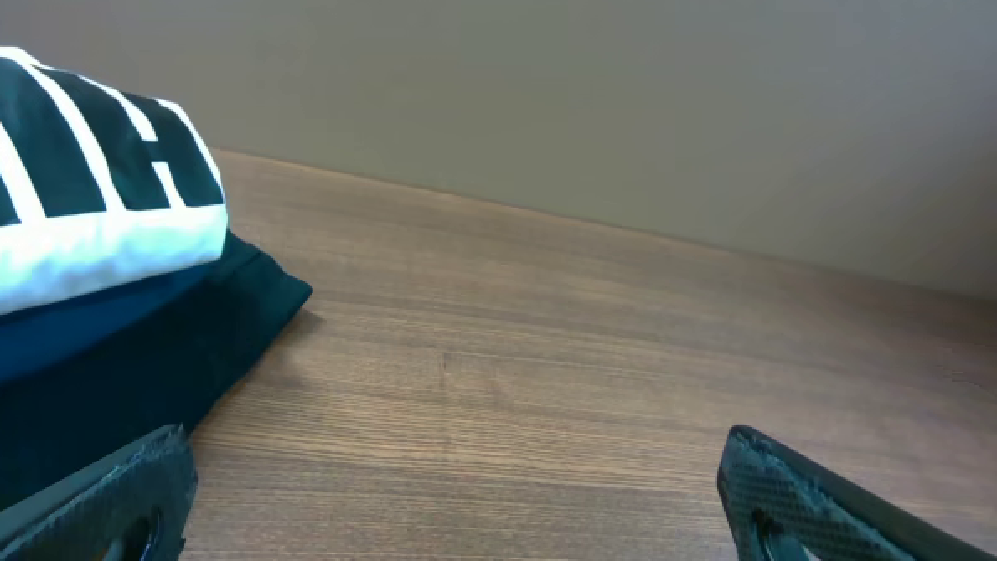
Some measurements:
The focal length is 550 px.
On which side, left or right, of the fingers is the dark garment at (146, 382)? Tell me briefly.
Left, that's it.
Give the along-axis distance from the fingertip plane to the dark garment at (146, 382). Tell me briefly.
Estimated 12.7 centimeters.
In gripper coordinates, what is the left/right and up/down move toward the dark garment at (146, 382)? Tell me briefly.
Shift 14.4 centimeters to the left and 8.7 centimeters down.
